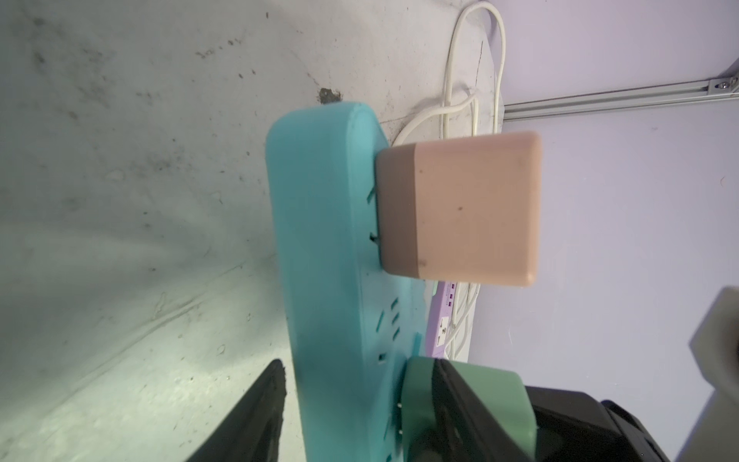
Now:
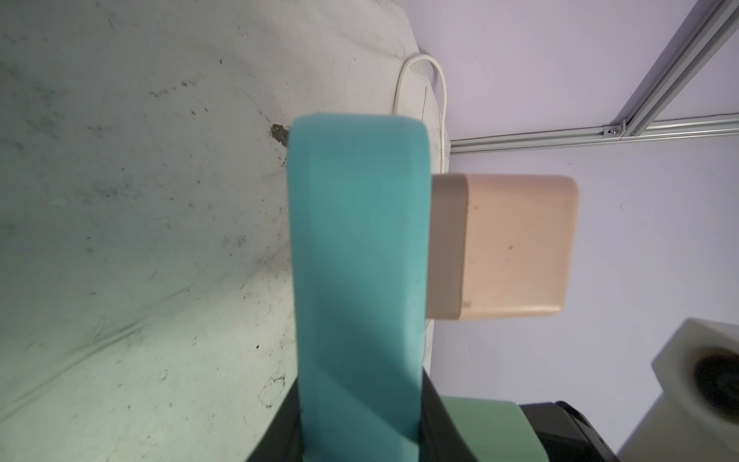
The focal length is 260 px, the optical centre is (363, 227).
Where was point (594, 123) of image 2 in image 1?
[697, 76]
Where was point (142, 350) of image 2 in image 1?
[201, 325]
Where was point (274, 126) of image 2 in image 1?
[322, 90]
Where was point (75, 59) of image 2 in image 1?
[119, 15]
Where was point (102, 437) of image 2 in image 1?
[170, 405]
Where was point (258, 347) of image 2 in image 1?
hidden
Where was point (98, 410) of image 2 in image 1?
[165, 381]
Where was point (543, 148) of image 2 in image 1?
[621, 110]
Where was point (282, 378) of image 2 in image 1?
hidden
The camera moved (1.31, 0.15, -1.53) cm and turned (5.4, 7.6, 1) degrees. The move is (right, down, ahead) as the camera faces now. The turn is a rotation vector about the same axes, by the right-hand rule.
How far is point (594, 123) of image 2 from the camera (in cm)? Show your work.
Match in image 1: (697, 76)
Lens distortion: small, but non-square pixels can throw off triangulation
Depth by eye ≈ 61.7 cm
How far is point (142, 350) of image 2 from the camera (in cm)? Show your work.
Match in image 1: (201, 325)
Lens distortion: small, but non-square pixels can throw off triangulation
Depth by eye ≈ 12.0 cm
